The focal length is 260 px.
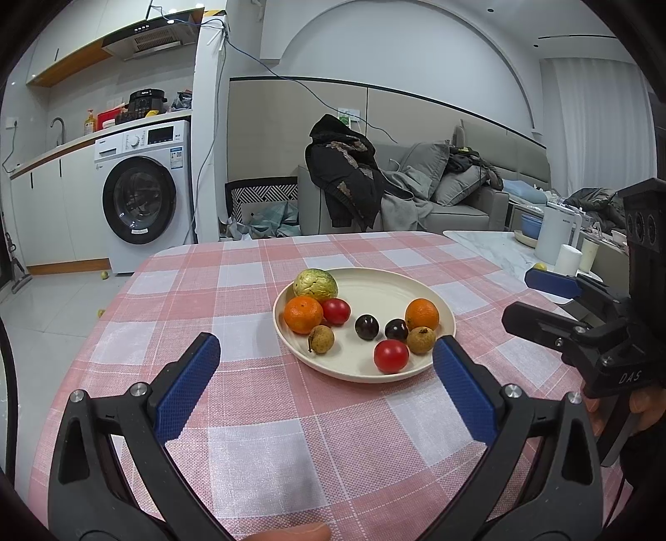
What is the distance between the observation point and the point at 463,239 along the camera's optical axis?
1052 millimetres

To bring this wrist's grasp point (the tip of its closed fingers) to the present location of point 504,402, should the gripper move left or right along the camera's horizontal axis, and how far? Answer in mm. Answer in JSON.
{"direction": "right", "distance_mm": 55}

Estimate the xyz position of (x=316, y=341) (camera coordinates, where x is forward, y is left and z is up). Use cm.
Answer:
(26.4, 1.1, -8.6)

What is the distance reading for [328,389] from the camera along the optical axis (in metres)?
0.23

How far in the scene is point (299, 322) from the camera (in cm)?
29.0

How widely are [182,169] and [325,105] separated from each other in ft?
4.17

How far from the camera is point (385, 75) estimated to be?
189.2 cm

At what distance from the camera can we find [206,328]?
11.90 inches

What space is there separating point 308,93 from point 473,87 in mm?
2044

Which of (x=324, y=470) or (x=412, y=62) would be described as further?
(x=412, y=62)

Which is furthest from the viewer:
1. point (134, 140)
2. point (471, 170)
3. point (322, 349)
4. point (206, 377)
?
point (471, 170)

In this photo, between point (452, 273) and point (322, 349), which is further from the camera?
point (452, 273)

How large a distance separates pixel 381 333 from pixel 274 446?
18.9 centimetres

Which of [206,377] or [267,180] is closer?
[206,377]

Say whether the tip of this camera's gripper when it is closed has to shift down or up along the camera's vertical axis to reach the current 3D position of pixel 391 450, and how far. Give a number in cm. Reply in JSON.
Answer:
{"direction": "down", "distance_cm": 12.5}

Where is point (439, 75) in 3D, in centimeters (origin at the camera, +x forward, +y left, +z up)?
(199.6, -119.6, 197.1)

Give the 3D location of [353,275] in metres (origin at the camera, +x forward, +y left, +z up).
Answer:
(0.417, -0.044, -0.023)

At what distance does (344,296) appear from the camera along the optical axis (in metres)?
0.38

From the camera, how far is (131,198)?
1251mm

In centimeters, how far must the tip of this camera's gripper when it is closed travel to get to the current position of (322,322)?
19.7

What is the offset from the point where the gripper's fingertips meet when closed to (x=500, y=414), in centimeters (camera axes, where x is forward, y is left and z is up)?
(-7.7, -5.2, -1.1)

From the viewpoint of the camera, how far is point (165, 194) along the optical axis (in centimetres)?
127.7

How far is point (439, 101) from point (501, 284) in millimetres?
2519

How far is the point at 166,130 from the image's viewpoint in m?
1.16

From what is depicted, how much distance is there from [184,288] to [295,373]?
26.0cm

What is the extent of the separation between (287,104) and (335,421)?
2146 mm

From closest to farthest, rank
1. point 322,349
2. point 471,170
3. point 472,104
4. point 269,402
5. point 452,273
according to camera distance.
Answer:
point 269,402, point 322,349, point 452,273, point 471,170, point 472,104
